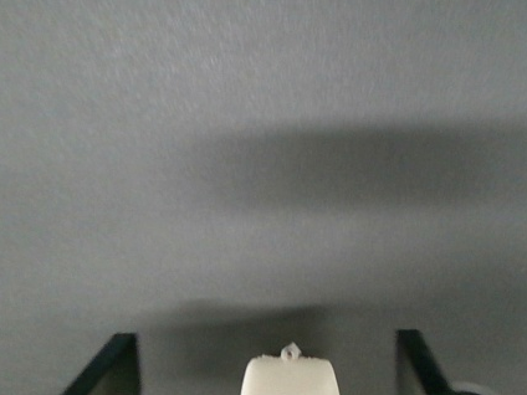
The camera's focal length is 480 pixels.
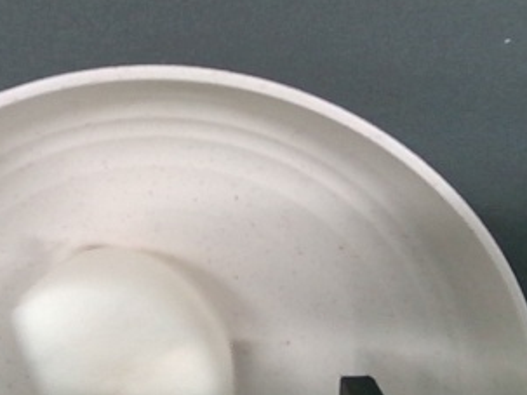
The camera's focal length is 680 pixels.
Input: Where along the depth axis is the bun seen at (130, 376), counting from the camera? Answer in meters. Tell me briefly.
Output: It's about 0.183 meters away.
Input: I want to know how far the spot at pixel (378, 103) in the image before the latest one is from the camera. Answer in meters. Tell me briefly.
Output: 0.157 meters.
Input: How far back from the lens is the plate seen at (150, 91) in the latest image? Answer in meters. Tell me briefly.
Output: I'd say 0.160 meters.
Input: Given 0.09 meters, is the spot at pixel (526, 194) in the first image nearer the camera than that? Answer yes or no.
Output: No.
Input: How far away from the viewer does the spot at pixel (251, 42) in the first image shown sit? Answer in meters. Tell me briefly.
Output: Maybe 0.157 meters.
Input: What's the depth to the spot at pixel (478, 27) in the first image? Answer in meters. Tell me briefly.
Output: Estimated at 0.150 meters.
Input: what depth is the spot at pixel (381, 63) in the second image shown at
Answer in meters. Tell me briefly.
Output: It's about 0.178 meters away.
